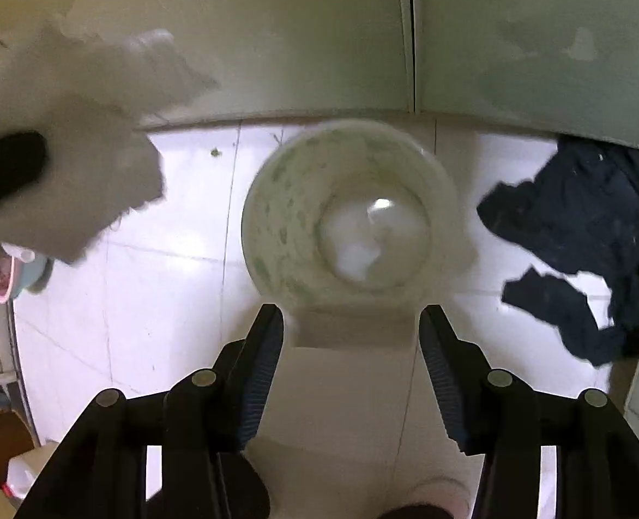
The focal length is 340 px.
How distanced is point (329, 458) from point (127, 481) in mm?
440

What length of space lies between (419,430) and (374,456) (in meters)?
0.074

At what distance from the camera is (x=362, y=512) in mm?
405

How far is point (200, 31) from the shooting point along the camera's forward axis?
0.633ft

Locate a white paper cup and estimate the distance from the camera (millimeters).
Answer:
(353,215), 332 millimeters

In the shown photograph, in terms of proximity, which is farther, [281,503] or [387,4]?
[281,503]

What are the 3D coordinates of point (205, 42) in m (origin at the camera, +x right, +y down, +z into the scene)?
(-0.092, -0.162, 0.208)

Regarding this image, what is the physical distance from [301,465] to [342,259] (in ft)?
1.054

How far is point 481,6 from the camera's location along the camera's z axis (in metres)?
0.134

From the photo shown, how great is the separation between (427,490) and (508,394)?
439 mm

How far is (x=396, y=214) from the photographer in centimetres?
32.3

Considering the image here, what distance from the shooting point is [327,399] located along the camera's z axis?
0.412 metres

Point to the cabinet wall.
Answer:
(522, 7)

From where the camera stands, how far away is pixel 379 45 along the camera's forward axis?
0.660ft

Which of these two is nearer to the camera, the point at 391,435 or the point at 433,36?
the point at 433,36

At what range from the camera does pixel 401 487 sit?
0.388 m

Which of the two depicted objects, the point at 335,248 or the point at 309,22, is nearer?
the point at 309,22

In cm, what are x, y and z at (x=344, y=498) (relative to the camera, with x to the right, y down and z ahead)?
(2.9, 36.1, 41.3)

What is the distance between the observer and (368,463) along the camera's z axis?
40.1cm

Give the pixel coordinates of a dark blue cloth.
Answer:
(582,242)
